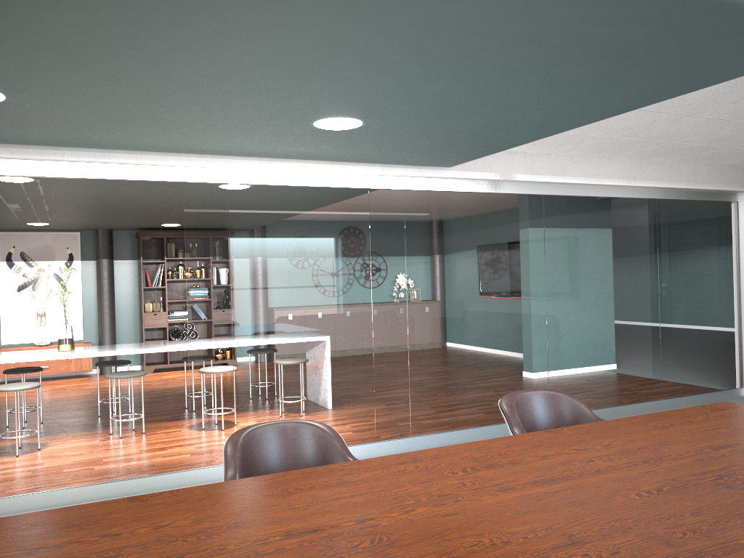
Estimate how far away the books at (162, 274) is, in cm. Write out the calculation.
Edge pixels: (163, 263), (160, 286)
Physical span ~ 33.2 cm
Span in pixels = sqrt((163 - 160)**2 + (286 - 263)**2) = 23 px
Focal length ~ 640 px
Depth = focal length * physical span / span in pixels = 640 * 33.2 / 23 = 923.8 cm
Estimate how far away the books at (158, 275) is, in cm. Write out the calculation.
Edge pixels: (160, 264), (155, 286)
Physical span ~ 33.1 cm
Span in pixels = sqrt((160 - 155)**2 + (286 - 264)**2) = 23 px
Depth = focal length * physical span / span in pixels = 640 * 33.1 / 23 = 921.0 cm
